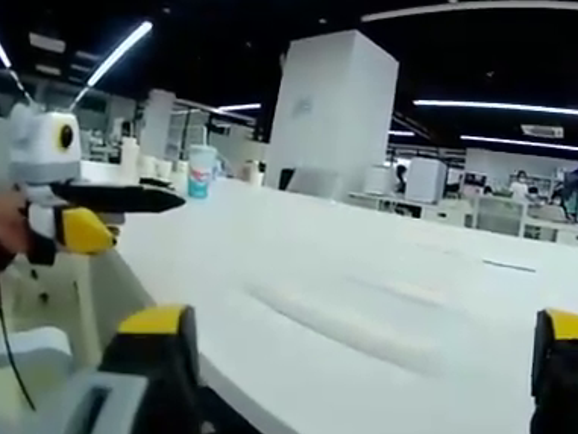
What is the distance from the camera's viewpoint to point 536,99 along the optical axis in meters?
3.589

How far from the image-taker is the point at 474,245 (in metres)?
0.757

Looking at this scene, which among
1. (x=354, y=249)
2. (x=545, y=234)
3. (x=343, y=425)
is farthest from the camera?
(x=545, y=234)

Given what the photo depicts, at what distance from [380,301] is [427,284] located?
0.114 m

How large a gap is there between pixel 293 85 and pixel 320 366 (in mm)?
3930

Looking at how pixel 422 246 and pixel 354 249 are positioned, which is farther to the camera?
pixel 422 246

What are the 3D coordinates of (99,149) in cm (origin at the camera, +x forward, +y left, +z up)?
(496.6, 350.6, 104.4)

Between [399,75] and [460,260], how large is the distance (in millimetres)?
4519

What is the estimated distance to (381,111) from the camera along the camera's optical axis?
372.8cm

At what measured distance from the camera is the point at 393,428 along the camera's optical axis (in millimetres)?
144

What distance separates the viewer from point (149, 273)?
12.94 inches

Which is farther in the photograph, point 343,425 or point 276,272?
point 276,272

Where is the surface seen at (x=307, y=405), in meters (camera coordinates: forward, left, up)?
(0.165, -0.004, -0.112)

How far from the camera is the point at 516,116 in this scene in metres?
4.118

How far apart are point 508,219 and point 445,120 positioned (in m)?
3.409

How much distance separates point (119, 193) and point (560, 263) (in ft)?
2.835

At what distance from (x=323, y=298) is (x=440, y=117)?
17.788 ft

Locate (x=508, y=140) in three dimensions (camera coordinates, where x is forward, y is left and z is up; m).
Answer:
(4.655, -3.934, 1.327)

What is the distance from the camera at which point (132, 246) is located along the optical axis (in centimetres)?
40.4

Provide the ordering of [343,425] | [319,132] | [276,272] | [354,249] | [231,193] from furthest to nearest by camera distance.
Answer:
[319,132] → [231,193] → [354,249] → [276,272] → [343,425]

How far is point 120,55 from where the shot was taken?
4.699 meters

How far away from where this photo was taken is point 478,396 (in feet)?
0.534

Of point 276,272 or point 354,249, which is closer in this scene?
point 276,272
